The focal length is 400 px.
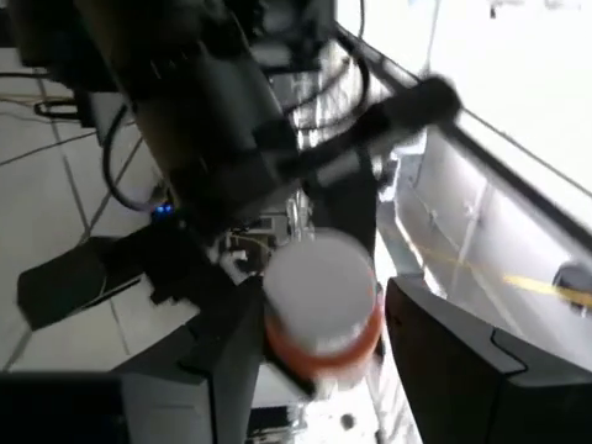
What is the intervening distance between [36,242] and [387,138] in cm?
287.8

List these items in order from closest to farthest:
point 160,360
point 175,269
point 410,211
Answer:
point 160,360 → point 175,269 → point 410,211

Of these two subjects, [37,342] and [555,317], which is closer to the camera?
[37,342]

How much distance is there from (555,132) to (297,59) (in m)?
2.749

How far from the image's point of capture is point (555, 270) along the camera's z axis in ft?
9.375

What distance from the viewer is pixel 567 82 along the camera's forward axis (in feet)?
7.879

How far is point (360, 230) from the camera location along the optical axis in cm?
17.0

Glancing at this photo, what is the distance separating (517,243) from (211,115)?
3.534 metres

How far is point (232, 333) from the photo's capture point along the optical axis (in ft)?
0.234

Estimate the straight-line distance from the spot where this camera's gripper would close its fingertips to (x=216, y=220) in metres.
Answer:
0.062

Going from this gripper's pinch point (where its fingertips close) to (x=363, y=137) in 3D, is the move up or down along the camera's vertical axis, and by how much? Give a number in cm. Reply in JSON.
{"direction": "up", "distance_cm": 5.4}

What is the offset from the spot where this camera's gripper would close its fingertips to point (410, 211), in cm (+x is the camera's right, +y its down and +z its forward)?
(129.5, -13.9, 450.6)

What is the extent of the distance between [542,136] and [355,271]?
9.656ft

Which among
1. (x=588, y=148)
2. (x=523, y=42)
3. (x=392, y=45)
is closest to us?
(x=588, y=148)

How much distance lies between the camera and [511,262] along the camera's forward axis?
3.259 m

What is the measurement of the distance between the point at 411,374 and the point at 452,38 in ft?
13.243

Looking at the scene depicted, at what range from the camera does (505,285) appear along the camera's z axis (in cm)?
331.6

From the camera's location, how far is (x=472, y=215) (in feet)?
12.024

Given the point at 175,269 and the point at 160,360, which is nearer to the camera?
the point at 160,360

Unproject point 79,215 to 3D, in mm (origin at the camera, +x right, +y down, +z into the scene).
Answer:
(-1716, -54, 3130)

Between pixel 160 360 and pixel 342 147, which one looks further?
pixel 342 147

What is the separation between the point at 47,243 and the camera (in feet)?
8.599

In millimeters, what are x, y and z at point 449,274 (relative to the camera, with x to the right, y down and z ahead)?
(1541, 527, 4044)

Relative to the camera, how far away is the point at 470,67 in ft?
10.745

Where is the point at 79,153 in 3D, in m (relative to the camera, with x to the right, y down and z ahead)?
(-1.766, -0.558, 3.222)

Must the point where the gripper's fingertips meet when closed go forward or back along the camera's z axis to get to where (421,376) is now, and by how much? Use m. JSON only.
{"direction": "back", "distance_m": 0.026}

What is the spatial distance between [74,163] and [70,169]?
75 millimetres
